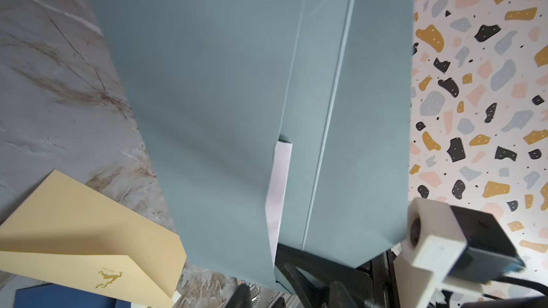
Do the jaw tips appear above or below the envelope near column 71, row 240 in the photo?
Below
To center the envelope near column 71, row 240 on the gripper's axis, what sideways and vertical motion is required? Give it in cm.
Left 28.6 cm and down 10.7 cm
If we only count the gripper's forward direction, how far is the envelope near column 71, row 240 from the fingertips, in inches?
5.8 in
